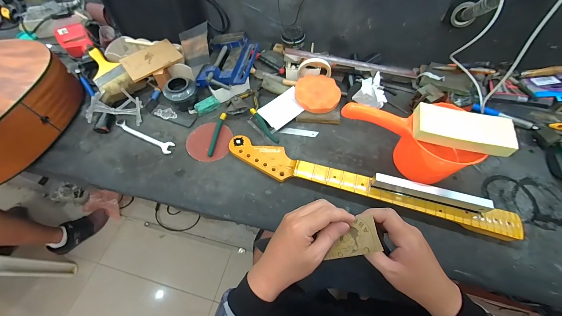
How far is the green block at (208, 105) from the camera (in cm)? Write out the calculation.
Edges: (196, 111), (218, 100)
True size across the line of sight ≈ 6.8 cm
Apparent size = √((218 - 196)² + (111 - 100)²) = 25 px
Focal length ≈ 240 px
Depth = focal length × true size / apparent size = 240 × 6.8 / 25 = 65.3 cm
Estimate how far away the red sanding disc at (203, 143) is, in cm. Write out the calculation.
Edges: (187, 138), (232, 138)
True size across the line of sight ≈ 11.6 cm
Apparent size = 232 - 187 = 45 px
Depth = focal length × true size / apparent size = 240 × 11.6 / 45 = 61.9 cm
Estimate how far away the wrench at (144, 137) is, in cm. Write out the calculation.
Edges: (115, 123), (168, 148)
True size across the line of sight ≈ 15.4 cm
Apparent size = √((168 - 115)² + (148 - 123)²) = 59 px
Depth = focal length × true size / apparent size = 240 × 15.4 / 59 = 62.6 cm
